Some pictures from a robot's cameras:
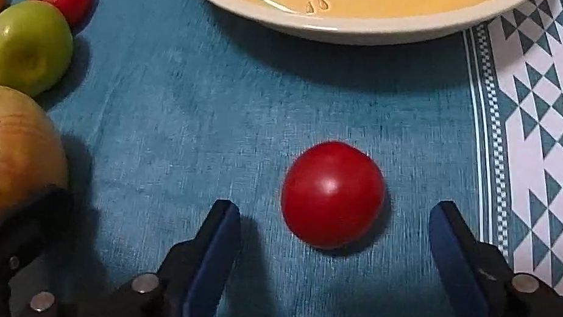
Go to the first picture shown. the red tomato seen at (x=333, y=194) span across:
31 mm.
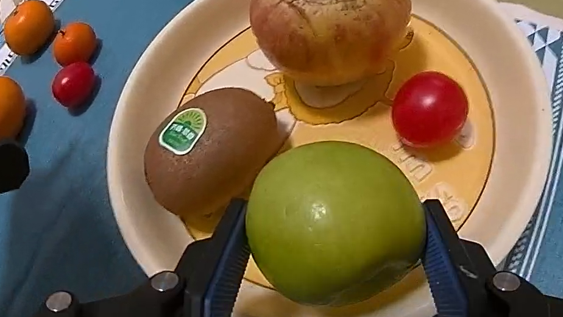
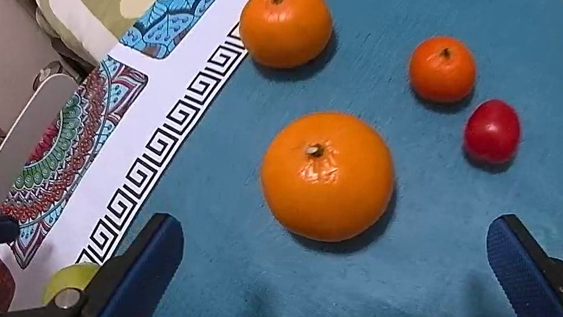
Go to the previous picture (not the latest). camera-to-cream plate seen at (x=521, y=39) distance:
151 mm.
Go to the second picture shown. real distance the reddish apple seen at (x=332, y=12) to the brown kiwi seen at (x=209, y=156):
71 mm.
